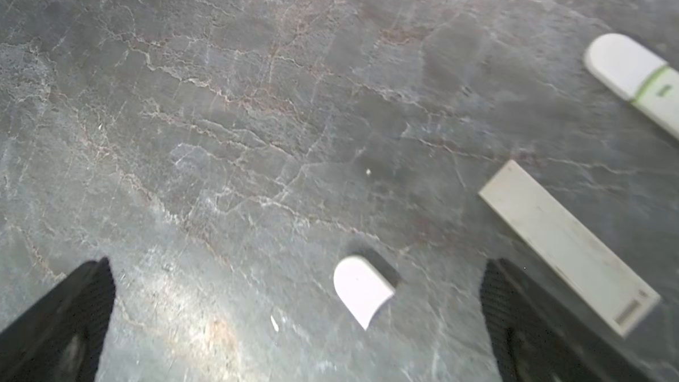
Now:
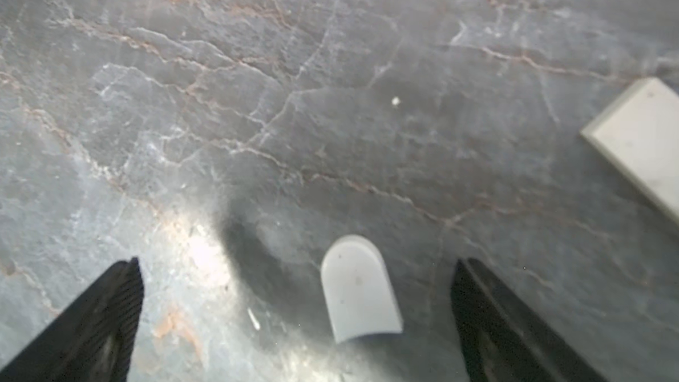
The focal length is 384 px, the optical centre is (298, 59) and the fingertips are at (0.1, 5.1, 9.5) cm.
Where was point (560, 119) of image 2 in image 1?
[466, 184]
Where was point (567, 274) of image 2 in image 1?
[474, 286]
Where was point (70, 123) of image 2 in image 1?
[152, 183]
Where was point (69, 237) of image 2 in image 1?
[146, 266]
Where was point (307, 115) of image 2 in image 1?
[313, 180]
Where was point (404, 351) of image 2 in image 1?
[375, 343]
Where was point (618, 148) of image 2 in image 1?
[494, 202]
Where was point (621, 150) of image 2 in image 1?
[496, 203]
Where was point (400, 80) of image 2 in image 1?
[371, 158]
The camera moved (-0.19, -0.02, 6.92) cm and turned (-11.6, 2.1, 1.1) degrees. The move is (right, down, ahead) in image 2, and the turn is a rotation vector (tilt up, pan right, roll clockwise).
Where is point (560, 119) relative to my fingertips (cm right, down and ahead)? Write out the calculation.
Same point in image 1: (466, 184)
Lens distortion: small
Corrected for the turn = (466, 184) rotated by (11.6, -2.1, -1.1) degrees = (444, 98)
Disparity in x = 444 − 560 = -116 px
Pixels from centre = 444 − 298 = 146 px
Depth = (focal length × move right − pixels from centre × move ahead) ÷ disparity = (384 × (-0.19) − 146 × 6.92) ÷ (-116) = (-72.96 − 1010.32) ÷ (-116) = -1083.28 ÷ (-116) = 9.3 cm
Right of the camera = (x − centre x) × depth ÷ focal length = (560 − 298) × 9.3 ÷ 384 = 6.3 cm
Down from the camera = (y − centre y) × depth ÷ focal length = (119 − 59) × 9.3 ÷ 384 = 1.5 cm
Offset = (right, down, depth) − fingertips = (6.3, 1.5, 9.3) − (0.1, 5.1, 9.5) = (6.2, -3.6, -0.2) cm
Is that point where the fingertips would close? no
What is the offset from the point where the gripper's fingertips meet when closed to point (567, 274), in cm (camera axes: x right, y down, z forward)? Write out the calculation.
Same point in image 1: (474, 286)
Lens distortion: small
Corrected for the turn = (474, 286) rotated by (11.6, -2.1, -1.1) degrees = (446, 186)
Disparity in x = 446 − 567 = -121 px
Pixels from centre = 446 − 298 = 148 px
Depth = (focal length × move right − pixels from centre × move ahead) ÷ disparity = (384 × (-0.19) − 148 × 6.92) ÷ (-121) = (-72.96 − 1024.16) ÷ (-121) = -1097.12 ÷ (-121) = 9.1 cm
Right of the camera ≈ 6.5 cm
Down from the camera ≈ 4.7 cm
Offset = (right, down, depth) − fingertips = (6.5, 4.7, 9.1) − (0.1, 5.1, 9.5) = (6.4, -0.4, -0.4) cm
Is that point where the fingertips would close? no
